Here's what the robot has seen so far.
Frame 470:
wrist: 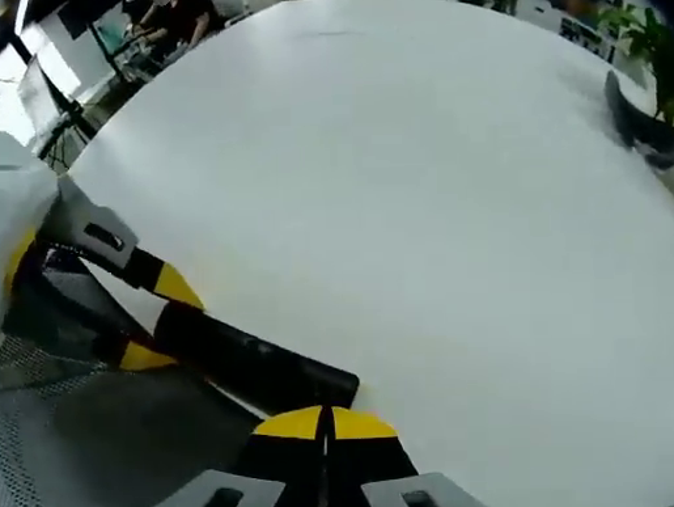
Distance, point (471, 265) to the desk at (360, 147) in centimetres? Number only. 13.8
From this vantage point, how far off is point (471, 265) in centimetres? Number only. 16.7
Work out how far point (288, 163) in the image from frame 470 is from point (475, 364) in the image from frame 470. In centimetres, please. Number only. 21.6
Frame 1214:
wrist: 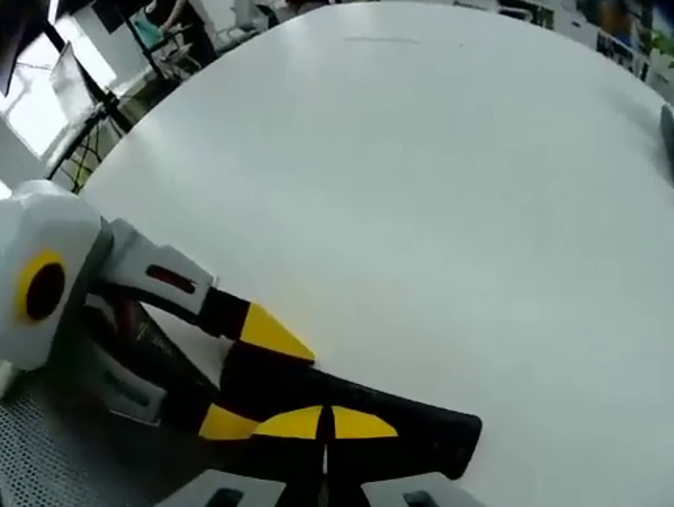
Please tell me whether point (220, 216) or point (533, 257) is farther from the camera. point (220, 216)
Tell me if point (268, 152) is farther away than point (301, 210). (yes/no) Yes
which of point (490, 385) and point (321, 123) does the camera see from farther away point (321, 123)
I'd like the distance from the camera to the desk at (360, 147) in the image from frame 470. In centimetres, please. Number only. 23.3
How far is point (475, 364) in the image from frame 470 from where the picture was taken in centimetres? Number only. 13.8
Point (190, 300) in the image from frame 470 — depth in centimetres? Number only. 16.8
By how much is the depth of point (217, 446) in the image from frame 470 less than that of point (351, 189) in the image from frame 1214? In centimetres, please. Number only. 8.3
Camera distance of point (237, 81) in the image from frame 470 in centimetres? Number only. 36.3
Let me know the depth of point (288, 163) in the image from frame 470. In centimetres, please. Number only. 23.7
